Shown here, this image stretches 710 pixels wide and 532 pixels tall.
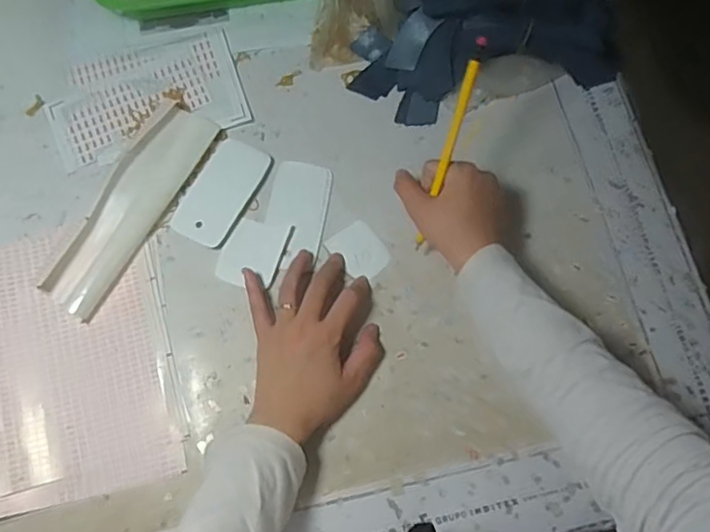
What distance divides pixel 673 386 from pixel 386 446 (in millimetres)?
249

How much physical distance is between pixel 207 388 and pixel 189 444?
45 millimetres

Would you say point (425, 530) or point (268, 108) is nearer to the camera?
point (425, 530)

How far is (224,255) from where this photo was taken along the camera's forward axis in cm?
52.7

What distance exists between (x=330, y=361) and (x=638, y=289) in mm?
282

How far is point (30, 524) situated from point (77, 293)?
0.18m

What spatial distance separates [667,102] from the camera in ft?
5.55

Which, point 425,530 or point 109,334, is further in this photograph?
point 109,334

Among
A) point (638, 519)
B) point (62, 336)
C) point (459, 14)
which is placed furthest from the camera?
point (459, 14)

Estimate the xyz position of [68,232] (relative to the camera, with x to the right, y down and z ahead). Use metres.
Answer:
(-0.250, -0.029, 0.524)

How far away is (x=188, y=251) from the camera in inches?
20.71

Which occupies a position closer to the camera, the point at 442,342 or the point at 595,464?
the point at 595,464

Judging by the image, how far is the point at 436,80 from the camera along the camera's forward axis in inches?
22.72

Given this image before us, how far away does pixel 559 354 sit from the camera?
1.361ft

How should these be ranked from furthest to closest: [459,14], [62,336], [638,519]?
[459,14]
[62,336]
[638,519]

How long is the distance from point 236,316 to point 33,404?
0.17 meters

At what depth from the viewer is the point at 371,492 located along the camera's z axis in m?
0.47

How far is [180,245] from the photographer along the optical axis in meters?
0.53

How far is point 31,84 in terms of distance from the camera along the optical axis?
1.892ft

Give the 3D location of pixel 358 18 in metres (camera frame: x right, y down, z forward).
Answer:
(0.003, -0.245, 0.587)

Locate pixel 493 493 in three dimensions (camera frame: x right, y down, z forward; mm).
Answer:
(109, 179, 477)

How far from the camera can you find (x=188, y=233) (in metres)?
0.53

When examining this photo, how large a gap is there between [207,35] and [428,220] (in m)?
0.30
